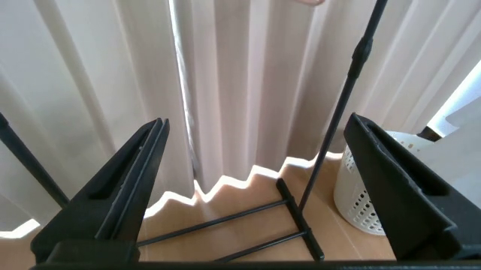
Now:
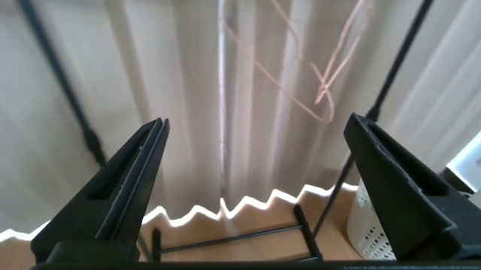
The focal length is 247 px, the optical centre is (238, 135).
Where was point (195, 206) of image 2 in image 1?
[165, 193]
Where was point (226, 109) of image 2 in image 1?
[185, 65]
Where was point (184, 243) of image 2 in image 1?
[156, 235]
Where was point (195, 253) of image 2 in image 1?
[169, 245]
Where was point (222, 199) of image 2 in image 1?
[195, 181]
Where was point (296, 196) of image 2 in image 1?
[278, 171]
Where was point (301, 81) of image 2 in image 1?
[272, 27]
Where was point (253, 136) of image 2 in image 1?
[223, 102]
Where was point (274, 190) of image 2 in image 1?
[254, 167]
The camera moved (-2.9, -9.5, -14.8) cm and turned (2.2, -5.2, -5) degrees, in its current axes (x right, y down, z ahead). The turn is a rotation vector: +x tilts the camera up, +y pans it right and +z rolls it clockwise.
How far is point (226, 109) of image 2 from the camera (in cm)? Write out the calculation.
In image 1: (185, 65)
Lens distortion: small
Without the rotation = (185, 65) rotated by (-2.2, 5.2, 5) degrees = (214, 73)
Disparity in y = 73 - 109 = -36 px
Pixels from centre = 73 - 135 = -62 px
Depth = (focal length * move down - pixels from centre * move ahead) / disparity = (247 * (-9.5) - (-62) * (-14.8)) / (-36) = (-2346.5 - 917.6) / (-36) = -3264.1 / (-36) = 90.7 cm
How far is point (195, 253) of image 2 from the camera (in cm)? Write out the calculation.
In image 1: (169, 245)
Lens distortion: small
Without the rotation = (169, 245) rotated by (-2.2, 5.2, 5) degrees = (182, 248)
Disparity in x = 182 - 195 = -13 px
Pixels from centre = 182 - 238 = -56 px
Depth = (focal length * move right - pixels from centre * move ahead) / disparity = (247 * (-2.9) - (-56) * (-14.8)) / (-13) = (-716.3 - 828.8) / (-13) = -1545.1 / (-13) = 118.9 cm
